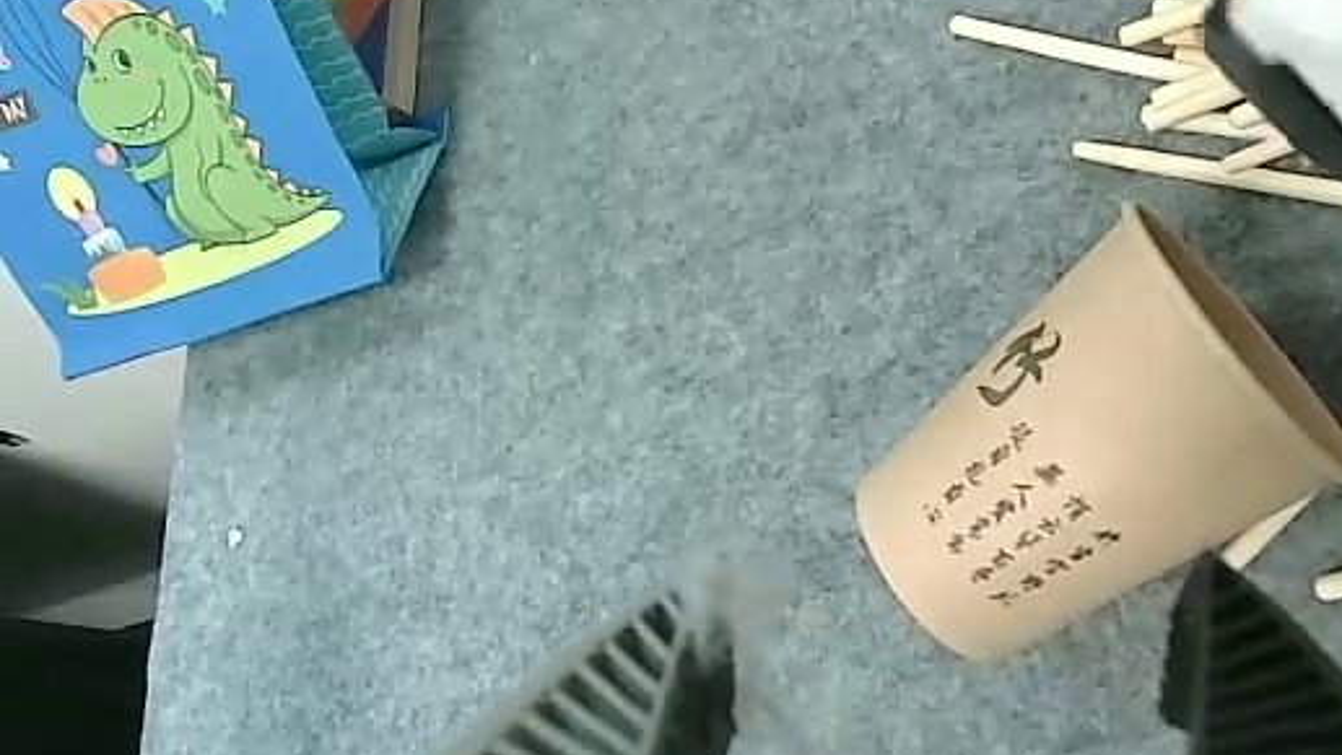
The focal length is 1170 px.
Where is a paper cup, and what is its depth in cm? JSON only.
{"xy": [1138, 421], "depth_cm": 22.0}
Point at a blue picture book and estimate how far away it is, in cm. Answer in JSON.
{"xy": [211, 175], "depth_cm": 43.4}
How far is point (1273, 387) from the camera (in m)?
0.263
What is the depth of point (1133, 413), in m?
0.220
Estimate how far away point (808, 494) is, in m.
0.331
